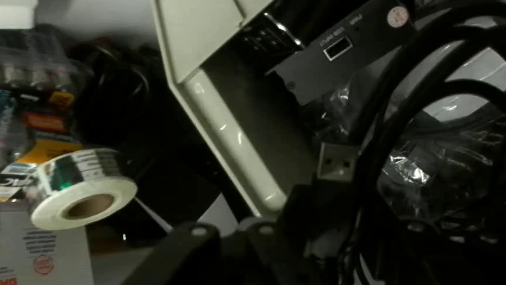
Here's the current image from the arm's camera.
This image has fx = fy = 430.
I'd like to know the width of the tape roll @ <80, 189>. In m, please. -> Approximately 0.06 metres.
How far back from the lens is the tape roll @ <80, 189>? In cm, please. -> Approximately 25 centimetres.
